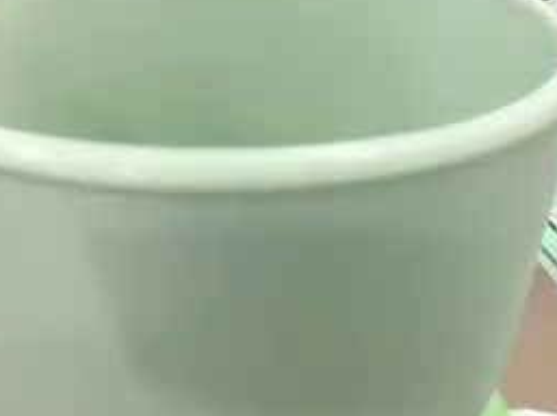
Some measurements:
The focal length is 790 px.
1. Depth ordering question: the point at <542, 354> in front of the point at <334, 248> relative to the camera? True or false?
False.
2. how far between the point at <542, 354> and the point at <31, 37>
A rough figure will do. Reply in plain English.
Straight-line distance, the point at <542, 354> to the point at <31, 37>: 0.32m.
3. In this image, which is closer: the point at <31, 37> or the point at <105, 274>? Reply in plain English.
Between the point at <31, 37> and the point at <105, 274>, the one that comes first in depth is the point at <105, 274>.
